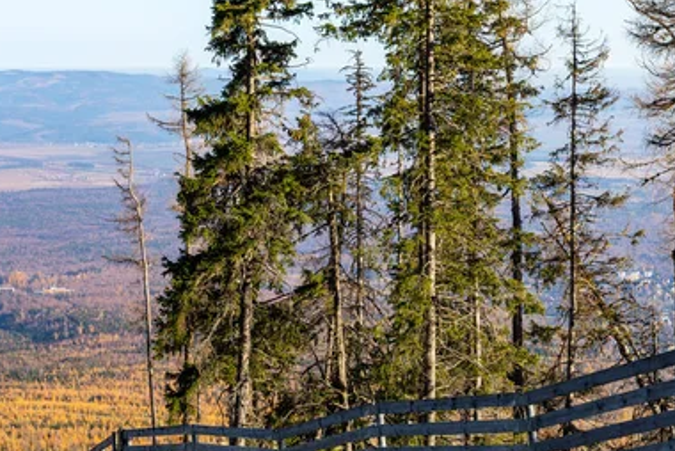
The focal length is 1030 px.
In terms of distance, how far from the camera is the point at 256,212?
21.1 m

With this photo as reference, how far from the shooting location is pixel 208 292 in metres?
22.8

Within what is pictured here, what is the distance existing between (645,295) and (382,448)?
80.7ft

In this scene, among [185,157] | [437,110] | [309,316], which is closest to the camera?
[437,110]

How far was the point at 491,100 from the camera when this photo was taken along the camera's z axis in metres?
20.2

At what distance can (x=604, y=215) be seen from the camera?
28209mm

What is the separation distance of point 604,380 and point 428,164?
10.9m

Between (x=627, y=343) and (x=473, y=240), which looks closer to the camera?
(x=473, y=240)

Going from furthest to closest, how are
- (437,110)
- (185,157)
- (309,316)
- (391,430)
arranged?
1. (185,157)
2. (309,316)
3. (437,110)
4. (391,430)

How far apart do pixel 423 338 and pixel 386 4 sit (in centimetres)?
642

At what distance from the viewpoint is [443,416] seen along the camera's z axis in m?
22.3

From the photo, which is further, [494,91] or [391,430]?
[494,91]

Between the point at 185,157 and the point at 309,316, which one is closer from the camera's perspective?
the point at 309,316

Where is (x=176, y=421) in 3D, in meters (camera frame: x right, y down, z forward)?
(-4.15, 5.06, 26.63)

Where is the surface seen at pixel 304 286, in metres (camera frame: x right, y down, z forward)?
(-0.70, 1.30, 21.78)

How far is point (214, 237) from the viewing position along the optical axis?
21851mm

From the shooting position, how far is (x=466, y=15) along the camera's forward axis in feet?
62.7

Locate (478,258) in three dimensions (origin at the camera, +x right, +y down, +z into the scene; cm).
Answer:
(297, 69, 2156)

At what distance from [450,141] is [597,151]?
651 centimetres

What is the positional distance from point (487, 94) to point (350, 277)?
4.98m

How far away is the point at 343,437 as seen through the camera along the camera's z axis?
457 inches

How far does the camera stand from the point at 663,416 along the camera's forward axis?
28.1 ft

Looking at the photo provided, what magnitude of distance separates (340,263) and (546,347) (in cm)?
760
